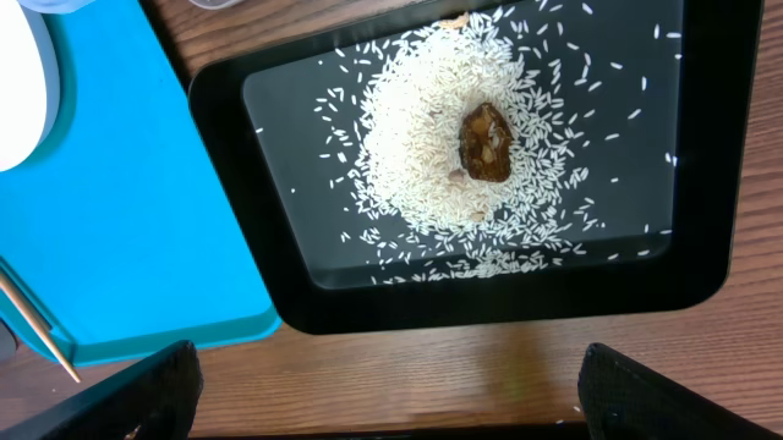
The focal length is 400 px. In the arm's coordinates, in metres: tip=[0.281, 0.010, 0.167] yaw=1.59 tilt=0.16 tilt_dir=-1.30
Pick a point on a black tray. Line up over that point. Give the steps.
Black tray: at (664, 281)
Spot straight below the gripper: (433, 152)
Error right in the image ≈ 0.147 m
Error up in the image ≈ -0.069 m
Image right, in the arm's axes = (cos(yaw), sin(yaw)) = (cos(1.59), sin(1.59)) = (-0.019, 1.000)
Image up, in the arm's axes = (-sin(yaw), cos(yaw)) = (-1.000, -0.019)
Move = error right · image right + error up · image up = 0.147 · (-0.019, 1.000) + (-0.069) · (-1.000, -0.019) = (0.066, 0.148) m
Goal = tip + move = (0.281, 0.010) + (0.066, 0.148) = (0.347, 0.158) m
Distance to move = √(0.066² + 0.148²) = 0.162 m
Lined up before moving (within 0.02 m)? 0.162 ≥ 0.02, so no
